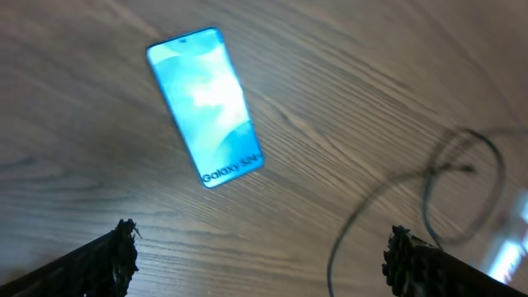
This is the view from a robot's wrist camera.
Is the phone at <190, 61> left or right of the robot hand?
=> left
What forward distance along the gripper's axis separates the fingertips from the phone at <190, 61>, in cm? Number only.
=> 20.5
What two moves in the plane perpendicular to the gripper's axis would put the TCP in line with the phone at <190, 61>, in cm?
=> 7.4 left; 3.3 up
